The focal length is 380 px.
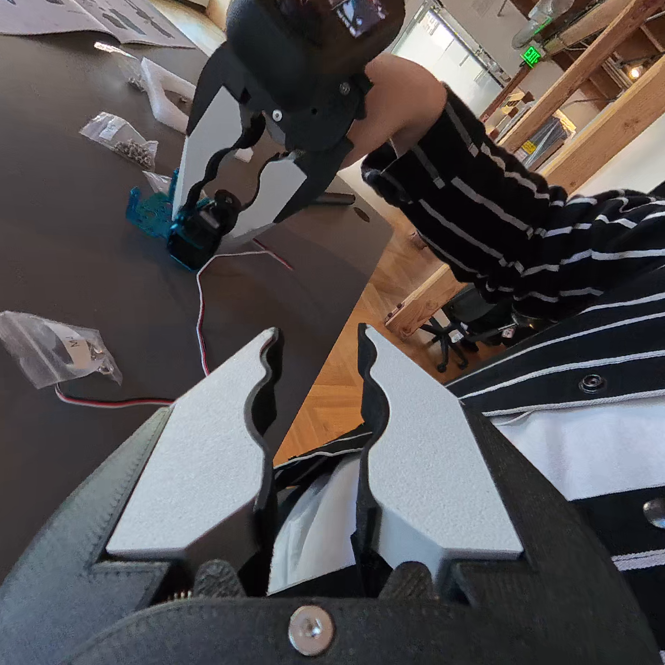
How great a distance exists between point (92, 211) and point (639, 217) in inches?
17.39

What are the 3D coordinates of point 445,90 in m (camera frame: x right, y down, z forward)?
(0.083, -0.178, 0.303)

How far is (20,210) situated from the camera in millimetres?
239

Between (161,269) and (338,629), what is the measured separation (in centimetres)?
28.0

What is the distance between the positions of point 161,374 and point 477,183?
295 mm

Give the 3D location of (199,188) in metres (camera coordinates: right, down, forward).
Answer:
(-0.096, -0.101, 0.280)

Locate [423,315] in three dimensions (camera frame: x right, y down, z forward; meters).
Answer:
(0.653, -0.105, 2.805)

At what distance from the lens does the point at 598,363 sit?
21.3 centimetres

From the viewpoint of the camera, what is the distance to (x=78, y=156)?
1.006 feet

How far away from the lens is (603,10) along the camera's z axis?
4.647 metres

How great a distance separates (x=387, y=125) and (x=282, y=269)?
0.531ft

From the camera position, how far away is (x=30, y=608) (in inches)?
2.03

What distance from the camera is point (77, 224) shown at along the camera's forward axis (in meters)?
0.261

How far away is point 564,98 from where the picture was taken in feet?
12.774

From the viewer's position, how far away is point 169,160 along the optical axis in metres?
0.388

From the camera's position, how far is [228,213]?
0.290 meters

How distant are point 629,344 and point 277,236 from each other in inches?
12.88

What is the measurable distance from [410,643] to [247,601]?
22 mm
